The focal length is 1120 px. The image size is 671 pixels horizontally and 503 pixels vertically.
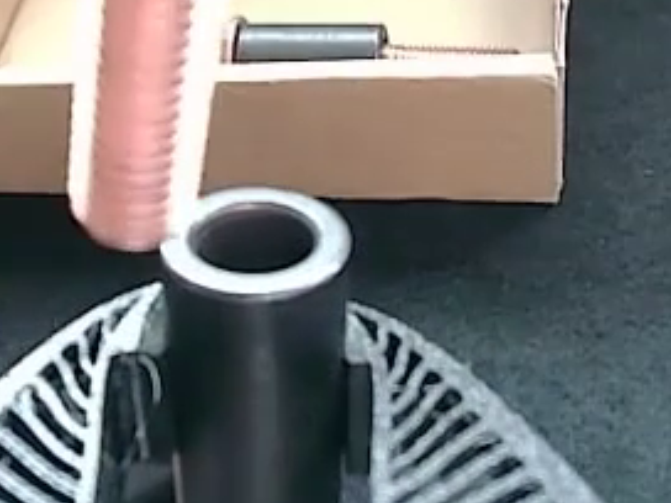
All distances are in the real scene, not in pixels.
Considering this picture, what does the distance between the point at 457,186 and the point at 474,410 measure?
12.7 centimetres

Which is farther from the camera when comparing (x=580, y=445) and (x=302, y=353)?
(x=580, y=445)

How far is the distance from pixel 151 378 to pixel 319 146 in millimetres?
117

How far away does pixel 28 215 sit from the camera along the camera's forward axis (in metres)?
0.254

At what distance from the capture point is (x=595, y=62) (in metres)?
0.255

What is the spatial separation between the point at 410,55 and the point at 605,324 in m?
0.082

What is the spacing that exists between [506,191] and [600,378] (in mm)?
44

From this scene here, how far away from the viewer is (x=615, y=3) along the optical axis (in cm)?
26.5

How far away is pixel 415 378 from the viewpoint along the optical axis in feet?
0.382

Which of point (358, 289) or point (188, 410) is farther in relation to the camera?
point (358, 289)

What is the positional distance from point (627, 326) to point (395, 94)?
0.201ft

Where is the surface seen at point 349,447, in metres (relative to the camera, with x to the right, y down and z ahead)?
(0.001, 0.021, 0.124)

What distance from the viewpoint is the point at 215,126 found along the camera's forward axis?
22.8cm

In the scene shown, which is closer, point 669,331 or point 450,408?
point 450,408

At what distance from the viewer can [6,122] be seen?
9.26 inches

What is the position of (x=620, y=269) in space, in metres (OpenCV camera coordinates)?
(0.055, 0.003, 0.223)

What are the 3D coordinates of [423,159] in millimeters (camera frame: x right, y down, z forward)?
(18, -19, 227)

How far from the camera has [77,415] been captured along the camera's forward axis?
0.107 meters

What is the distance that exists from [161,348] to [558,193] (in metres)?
0.134

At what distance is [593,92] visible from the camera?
250 millimetres

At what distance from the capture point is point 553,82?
0.677 ft
